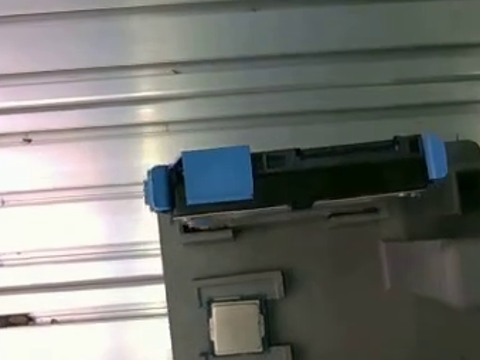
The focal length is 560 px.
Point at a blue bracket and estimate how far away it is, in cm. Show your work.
Location: (433, 148)
Endpoints: (431, 133), (440, 179)
Apparent size = √((440 - 431)² + (179 - 133)²) = 47 px
True size ≈ 1.8 cm
Distance from the camera = focal length · true size / apparent size = 560 · 1.8 / 47 = 21.4 cm
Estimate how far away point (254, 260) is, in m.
0.362
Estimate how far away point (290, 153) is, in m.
0.219
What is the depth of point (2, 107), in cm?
37.4
